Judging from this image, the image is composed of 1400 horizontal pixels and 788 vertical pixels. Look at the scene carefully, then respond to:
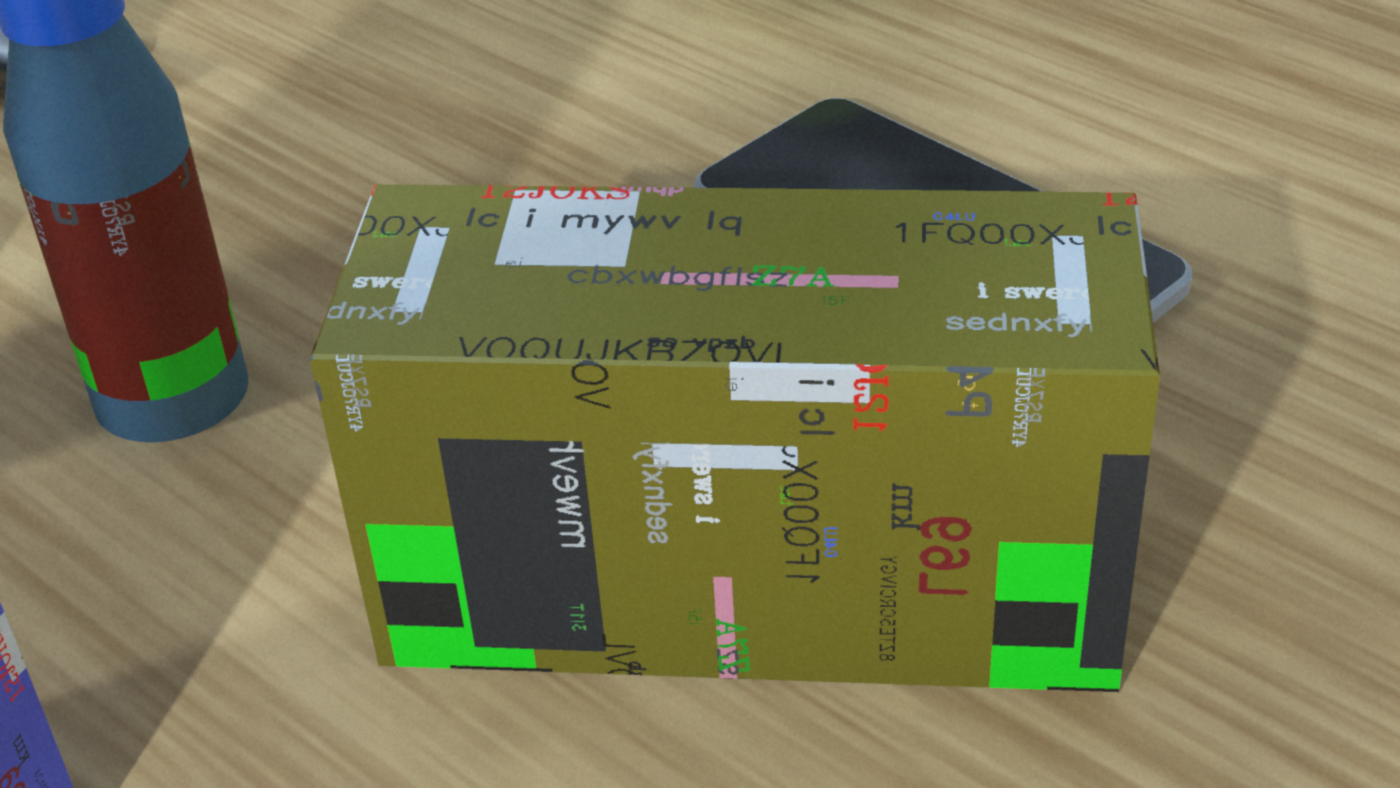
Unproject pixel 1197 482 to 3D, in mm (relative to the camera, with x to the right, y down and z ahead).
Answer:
(129, 23, 517)

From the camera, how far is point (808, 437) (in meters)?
0.42

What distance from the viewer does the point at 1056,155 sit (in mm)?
635

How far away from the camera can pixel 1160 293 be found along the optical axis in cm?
56.5

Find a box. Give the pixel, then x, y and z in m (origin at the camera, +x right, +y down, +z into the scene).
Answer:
(745,431), at (0.010, 0.008, 0.422)

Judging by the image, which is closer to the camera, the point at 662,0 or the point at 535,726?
the point at 535,726

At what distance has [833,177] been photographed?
617 mm

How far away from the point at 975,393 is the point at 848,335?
2.9 centimetres

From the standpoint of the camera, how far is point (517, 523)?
0.45 metres

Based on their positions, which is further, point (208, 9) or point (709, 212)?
point (208, 9)

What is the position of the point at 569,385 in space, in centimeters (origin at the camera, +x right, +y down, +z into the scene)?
(-2.7, -0.2, 41.8)

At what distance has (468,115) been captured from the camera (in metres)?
0.67

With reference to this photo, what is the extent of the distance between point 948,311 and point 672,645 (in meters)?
0.11

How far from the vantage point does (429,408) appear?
0.43 meters

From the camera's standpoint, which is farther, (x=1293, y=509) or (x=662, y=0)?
(x=662, y=0)

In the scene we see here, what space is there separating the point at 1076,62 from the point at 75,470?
35.2cm

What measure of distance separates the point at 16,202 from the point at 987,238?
35.0cm

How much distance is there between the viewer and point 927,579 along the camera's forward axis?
445mm
